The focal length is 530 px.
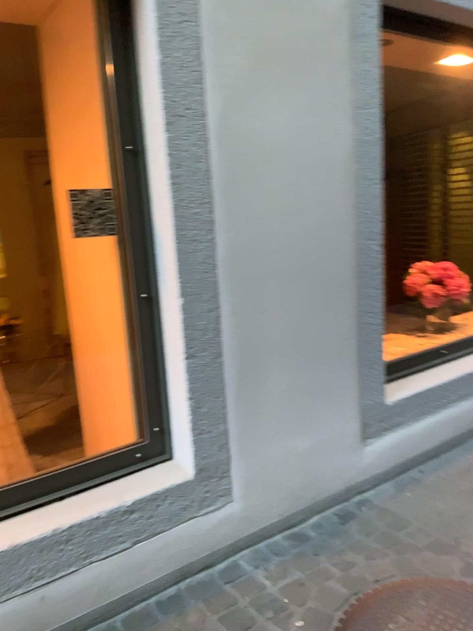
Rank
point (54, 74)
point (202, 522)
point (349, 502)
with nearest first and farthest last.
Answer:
point (202, 522)
point (349, 502)
point (54, 74)

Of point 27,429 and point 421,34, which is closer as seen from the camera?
point 421,34

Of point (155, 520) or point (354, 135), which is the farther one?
point (354, 135)

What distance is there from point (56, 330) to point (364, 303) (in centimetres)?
334

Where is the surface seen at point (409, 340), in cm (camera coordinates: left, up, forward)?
(-95, -17, 288)

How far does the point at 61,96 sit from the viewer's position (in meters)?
4.39

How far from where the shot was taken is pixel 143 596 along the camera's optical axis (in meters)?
1.69

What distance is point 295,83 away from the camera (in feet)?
6.03

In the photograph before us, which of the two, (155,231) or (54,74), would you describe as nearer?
(155,231)

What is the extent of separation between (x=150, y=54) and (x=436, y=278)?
96.4 inches

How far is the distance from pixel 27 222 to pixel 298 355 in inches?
132

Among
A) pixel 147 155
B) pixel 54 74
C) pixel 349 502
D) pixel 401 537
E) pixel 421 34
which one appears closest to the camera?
pixel 147 155

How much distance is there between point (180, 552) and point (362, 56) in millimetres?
1922

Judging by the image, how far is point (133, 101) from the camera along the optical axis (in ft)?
5.46

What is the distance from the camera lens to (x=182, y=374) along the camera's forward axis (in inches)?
68.7

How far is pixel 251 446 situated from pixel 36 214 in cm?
345

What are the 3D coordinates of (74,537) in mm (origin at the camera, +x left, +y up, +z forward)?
(479, -677, 1559)

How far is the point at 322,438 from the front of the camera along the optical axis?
6.92 ft

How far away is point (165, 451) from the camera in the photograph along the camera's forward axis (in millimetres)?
1855

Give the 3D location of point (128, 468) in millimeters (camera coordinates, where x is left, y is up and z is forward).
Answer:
(366, -544, 1794)

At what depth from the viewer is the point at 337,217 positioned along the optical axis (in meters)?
2.03

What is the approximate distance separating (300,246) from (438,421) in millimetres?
1236

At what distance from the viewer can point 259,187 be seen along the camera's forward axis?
180 centimetres
